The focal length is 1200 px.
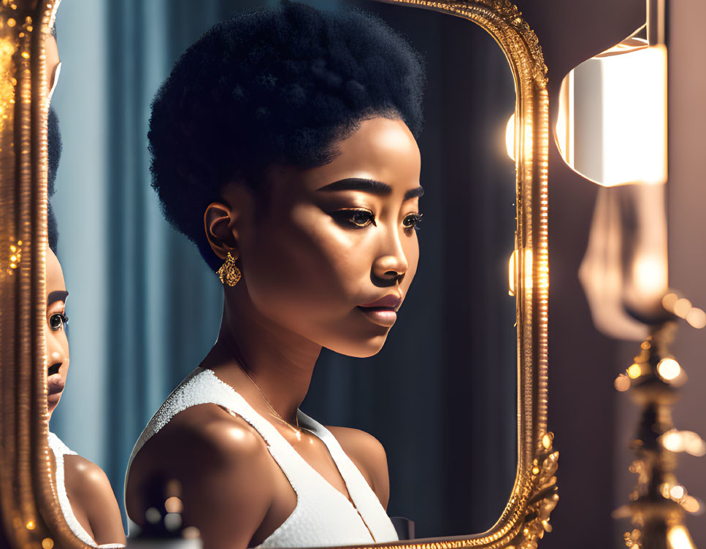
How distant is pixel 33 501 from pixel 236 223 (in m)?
0.31

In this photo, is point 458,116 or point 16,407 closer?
point 16,407

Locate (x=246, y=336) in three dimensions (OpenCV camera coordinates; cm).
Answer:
(-10, 6, 112)

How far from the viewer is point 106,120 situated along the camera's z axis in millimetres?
1064

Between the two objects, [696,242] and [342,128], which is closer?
[342,128]

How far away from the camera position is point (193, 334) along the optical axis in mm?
1095

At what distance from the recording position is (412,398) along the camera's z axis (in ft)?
3.98

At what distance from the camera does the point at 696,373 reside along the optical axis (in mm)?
1387

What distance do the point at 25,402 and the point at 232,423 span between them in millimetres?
191

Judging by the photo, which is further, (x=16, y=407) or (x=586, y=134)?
(x=586, y=134)

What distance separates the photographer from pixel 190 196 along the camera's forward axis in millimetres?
1097

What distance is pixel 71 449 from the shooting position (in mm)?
1049

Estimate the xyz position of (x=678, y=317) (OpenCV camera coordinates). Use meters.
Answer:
(0.29, 0.04, 1.09)

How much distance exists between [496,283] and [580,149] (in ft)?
0.60

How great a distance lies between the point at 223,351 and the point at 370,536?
0.25 m

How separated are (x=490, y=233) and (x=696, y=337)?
11.6 inches

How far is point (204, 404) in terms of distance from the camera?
1.10 metres

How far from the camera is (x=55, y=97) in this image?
105cm

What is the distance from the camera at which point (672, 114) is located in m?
1.43

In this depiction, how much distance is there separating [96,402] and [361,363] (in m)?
0.27

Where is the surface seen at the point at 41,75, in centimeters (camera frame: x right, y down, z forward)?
(-28, -18, 105)
